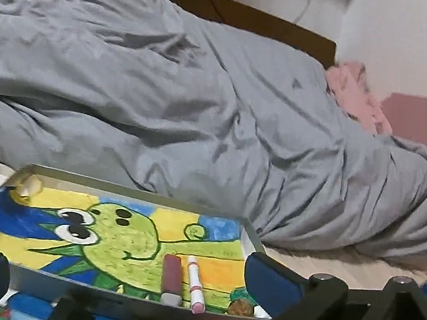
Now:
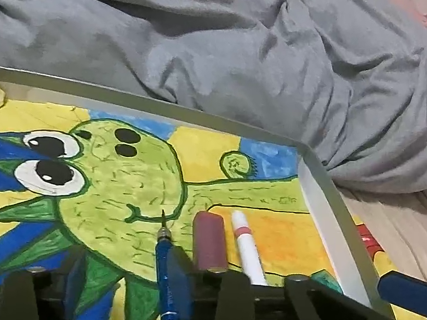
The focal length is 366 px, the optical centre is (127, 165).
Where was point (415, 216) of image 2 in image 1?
[343, 265]
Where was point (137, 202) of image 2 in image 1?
[129, 250]
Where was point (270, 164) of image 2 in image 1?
[219, 231]
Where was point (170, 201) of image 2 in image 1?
[149, 250]
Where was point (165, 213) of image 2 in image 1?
[146, 256]
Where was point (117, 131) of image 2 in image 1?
[117, 211]
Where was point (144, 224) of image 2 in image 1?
[133, 261]
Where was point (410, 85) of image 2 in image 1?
[328, 169]
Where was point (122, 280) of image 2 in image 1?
[121, 286]
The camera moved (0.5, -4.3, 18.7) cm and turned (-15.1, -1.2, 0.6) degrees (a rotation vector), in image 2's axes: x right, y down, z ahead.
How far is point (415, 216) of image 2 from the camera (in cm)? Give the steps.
Same point in image 1: (343, 265)
Lens distortion: too large to triangulate
Estimated depth ≈ 36.6 cm
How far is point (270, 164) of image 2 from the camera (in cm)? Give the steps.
Same point in image 1: (219, 231)
Lens distortion: too large to triangulate
Estimated depth ≈ 35.3 cm
